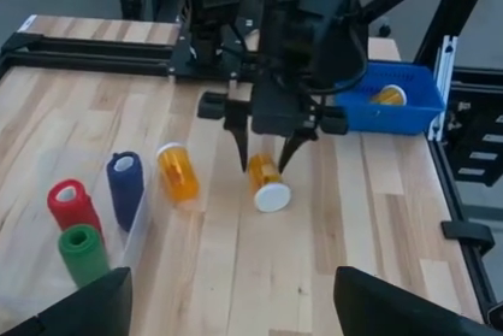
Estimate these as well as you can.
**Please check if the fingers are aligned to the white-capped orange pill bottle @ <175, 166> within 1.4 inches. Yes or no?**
no

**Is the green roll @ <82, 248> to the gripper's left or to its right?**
Left, that's it.

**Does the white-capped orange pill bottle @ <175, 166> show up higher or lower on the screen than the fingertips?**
The white-capped orange pill bottle @ <175, 166> is higher in the image.

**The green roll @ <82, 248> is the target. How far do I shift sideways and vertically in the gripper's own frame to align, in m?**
To line the gripper up with the green roll @ <82, 248> in its own frame, it should move 0.121 metres to the left and 0.092 metres down.

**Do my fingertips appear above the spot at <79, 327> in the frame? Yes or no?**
Yes.

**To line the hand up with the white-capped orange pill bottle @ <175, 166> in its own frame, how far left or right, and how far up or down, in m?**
The gripper should go 0.050 metres to the left and 0.060 metres down.

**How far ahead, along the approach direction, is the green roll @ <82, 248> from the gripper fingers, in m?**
Approx. 0.225 metres.

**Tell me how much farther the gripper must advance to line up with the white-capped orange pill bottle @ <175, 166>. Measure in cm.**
Close to 42.0 centimetres.

